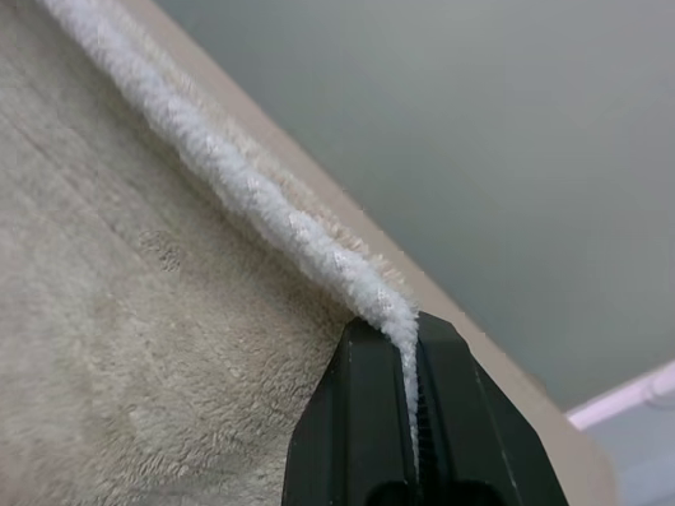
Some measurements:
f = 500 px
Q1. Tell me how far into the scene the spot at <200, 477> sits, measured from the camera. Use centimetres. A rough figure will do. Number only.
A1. 10

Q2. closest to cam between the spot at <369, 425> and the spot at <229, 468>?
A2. spot at <369, 425>

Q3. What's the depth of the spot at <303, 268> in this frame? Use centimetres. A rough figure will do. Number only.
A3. 8

